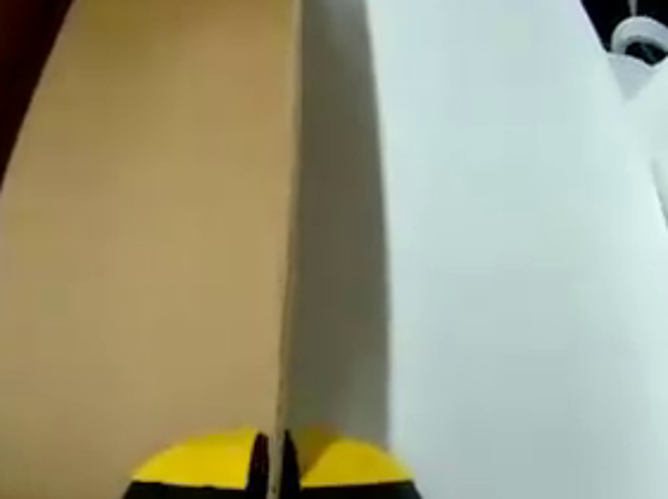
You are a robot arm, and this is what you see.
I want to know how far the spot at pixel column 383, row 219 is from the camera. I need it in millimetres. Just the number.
192
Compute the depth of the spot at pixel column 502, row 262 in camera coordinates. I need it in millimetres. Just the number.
188
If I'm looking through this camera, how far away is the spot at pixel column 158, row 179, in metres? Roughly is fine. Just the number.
0.19
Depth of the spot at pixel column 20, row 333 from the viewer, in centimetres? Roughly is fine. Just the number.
16
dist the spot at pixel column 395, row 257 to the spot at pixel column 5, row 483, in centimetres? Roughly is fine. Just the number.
17
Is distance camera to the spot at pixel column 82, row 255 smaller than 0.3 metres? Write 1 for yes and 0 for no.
1
